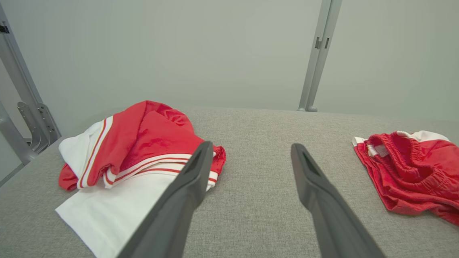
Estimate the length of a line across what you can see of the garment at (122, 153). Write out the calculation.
Real size ≈ 21.2 cm
Endpoints: (69, 225), (161, 103)
Size in the image = √((161 − 69)² + (225 − 103)²) = 153 px
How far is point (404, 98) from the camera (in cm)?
78.8
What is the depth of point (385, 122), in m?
0.430
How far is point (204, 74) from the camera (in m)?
0.658
